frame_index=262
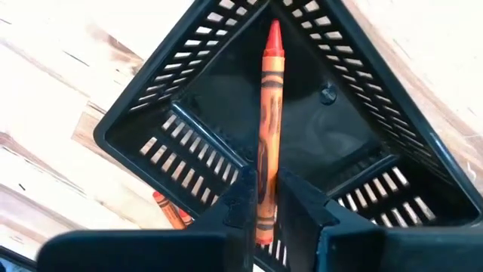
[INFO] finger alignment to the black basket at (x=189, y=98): 5 cm left, 2 cm up
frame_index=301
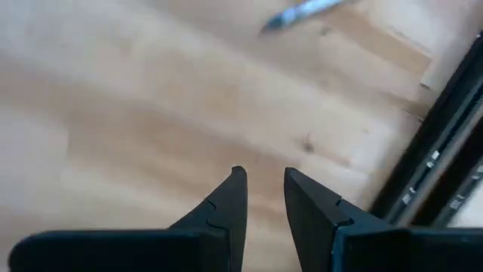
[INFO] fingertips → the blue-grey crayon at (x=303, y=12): 12 cm
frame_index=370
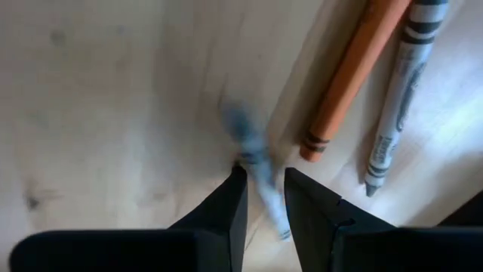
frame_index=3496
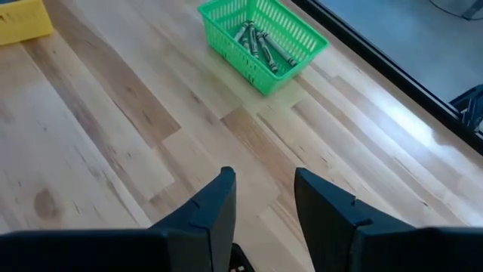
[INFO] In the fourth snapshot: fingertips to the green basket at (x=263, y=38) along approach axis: 32 cm
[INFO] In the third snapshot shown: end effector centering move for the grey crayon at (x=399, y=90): 4 cm right, 4 cm up
